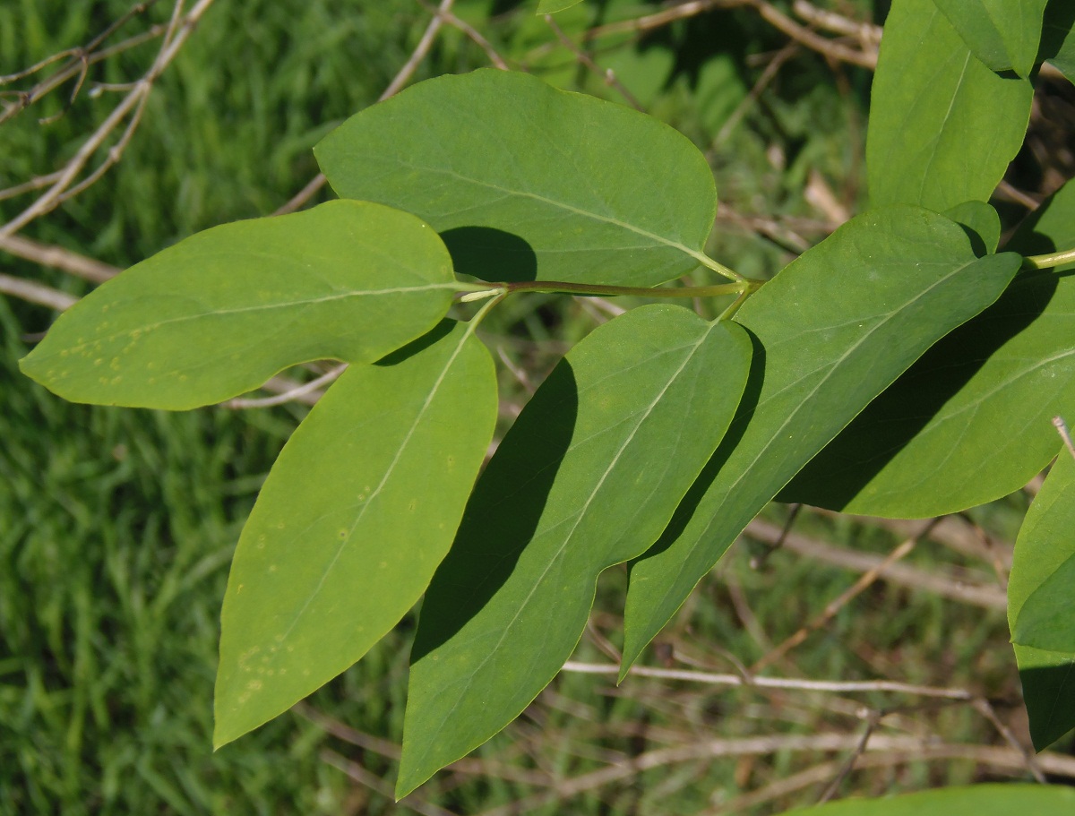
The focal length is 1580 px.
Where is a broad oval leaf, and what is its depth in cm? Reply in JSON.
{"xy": [564, 520], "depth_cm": 15.4}
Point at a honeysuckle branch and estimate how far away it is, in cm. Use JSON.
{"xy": [612, 290], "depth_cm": 16.2}
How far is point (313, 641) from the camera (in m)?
0.143
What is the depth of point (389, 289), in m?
0.155
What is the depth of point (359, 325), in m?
0.152
